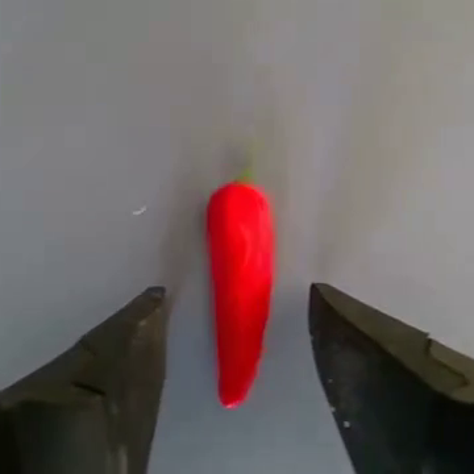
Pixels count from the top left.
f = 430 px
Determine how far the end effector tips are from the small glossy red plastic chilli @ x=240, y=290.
7 millimeters

